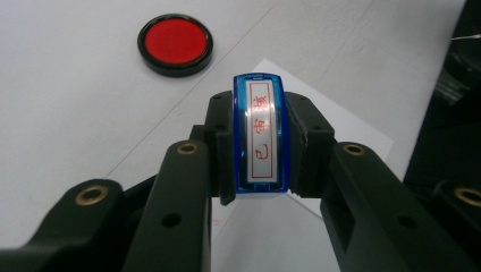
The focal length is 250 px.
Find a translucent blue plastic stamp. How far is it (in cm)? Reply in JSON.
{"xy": [261, 132], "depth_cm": 10.1}
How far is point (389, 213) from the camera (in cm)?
5.5
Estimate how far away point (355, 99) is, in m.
0.245
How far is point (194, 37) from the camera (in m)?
0.232
